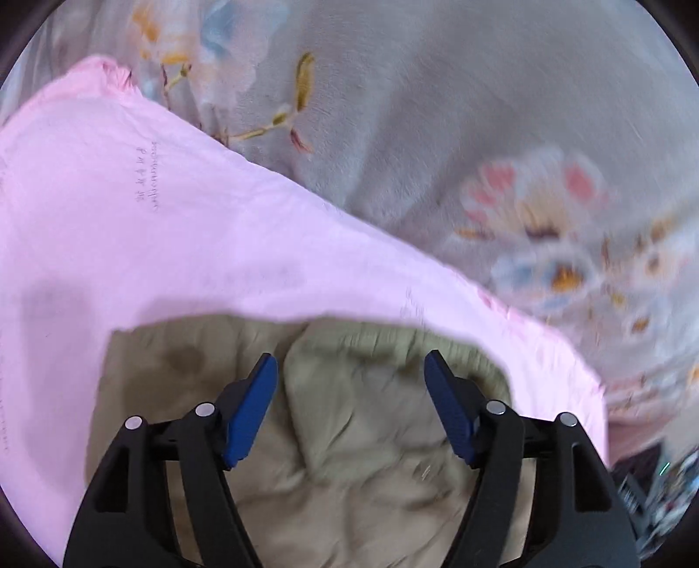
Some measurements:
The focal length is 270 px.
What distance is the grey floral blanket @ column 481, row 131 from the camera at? Somewhere near 8.2 in.
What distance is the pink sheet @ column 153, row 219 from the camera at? Somewhere near 7.7 in.
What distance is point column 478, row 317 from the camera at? Somewhere near 14.5 in.
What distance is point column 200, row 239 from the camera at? Somewhere near 8.8 in.
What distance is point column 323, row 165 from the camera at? Somewhere near 11.4 in.
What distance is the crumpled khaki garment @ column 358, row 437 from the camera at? Somewhere near 6.6 in.
